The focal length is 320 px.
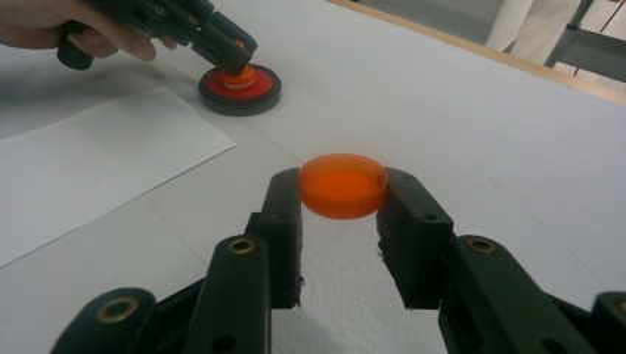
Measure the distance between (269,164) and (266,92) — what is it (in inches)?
2.98

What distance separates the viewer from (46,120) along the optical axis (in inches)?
9.26

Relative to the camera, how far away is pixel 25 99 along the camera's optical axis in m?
0.25

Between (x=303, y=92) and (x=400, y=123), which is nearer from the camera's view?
(x=400, y=123)

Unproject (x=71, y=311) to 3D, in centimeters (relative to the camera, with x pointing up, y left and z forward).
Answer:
(-6.0, 10.6, 14.0)

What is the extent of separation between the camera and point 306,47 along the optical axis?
14.18 inches

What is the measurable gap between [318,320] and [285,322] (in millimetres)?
15

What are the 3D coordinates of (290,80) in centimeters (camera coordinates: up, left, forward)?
(9.1, 2.1, 30.4)

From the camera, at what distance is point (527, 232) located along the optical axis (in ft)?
0.62

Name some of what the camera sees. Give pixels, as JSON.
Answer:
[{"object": "shallow round orange plastic dish", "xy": [343, 183]}]

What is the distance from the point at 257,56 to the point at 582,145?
0.30 meters

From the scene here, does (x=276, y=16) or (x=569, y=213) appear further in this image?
(x=276, y=16)

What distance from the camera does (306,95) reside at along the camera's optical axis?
0.29 m

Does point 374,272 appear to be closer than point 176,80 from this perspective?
Yes

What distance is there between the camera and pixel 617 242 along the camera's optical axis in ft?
0.62

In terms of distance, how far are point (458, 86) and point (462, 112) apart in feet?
0.17

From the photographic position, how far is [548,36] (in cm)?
221.3

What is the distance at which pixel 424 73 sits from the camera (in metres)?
0.34
